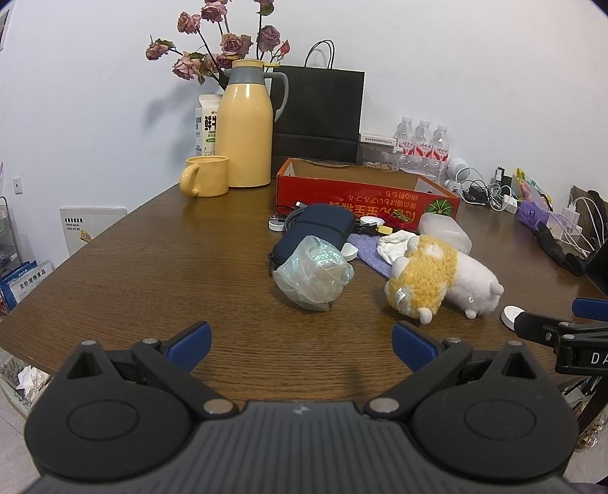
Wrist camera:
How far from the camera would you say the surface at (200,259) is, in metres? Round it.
The camera is 0.33 m from the surface at (200,259).
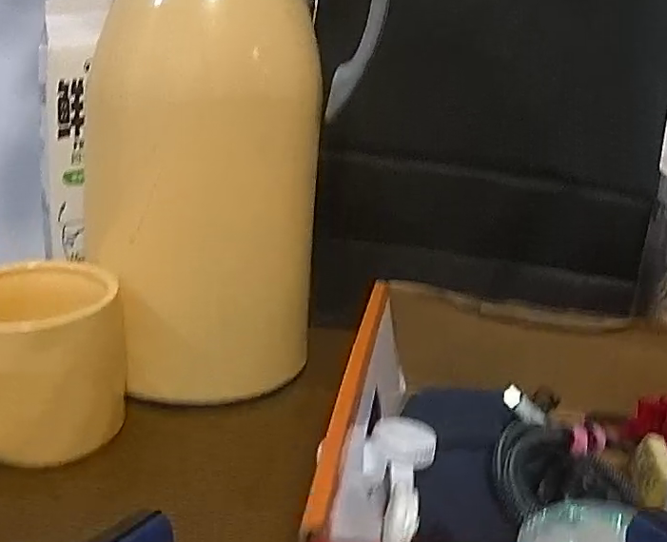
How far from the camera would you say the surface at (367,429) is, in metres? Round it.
The camera is 0.29 m from the surface at (367,429).
